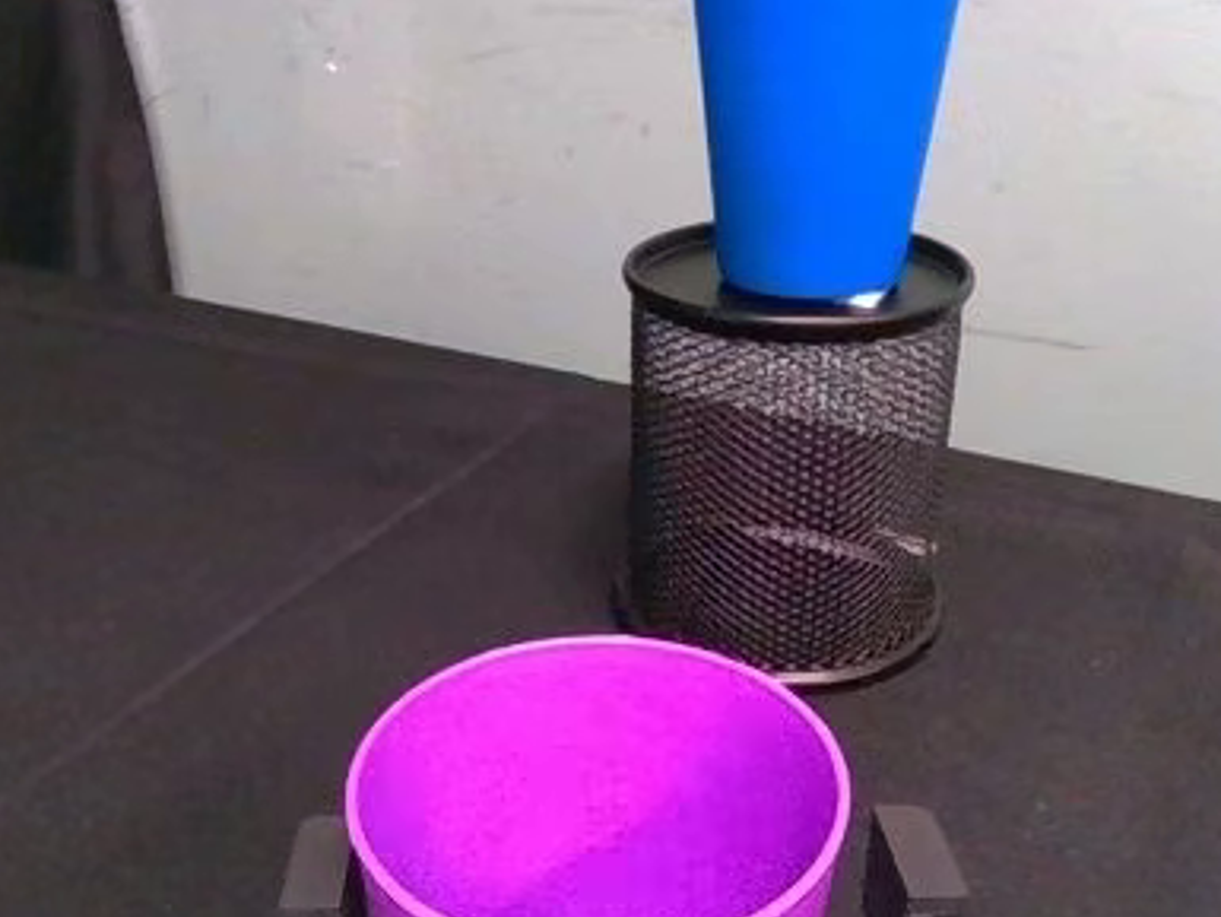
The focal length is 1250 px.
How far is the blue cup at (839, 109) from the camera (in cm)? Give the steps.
True size ≈ 5.0 cm
Edges: (705, 109), (933, 109)
Size in the image = 933 − 705 = 228 px
Depth = focal length × true size ÷ size in the image = 1250 × 5.0 ÷ 228 = 27.4 cm
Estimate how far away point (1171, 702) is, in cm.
30.6
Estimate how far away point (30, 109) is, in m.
0.924
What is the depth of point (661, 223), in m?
0.786
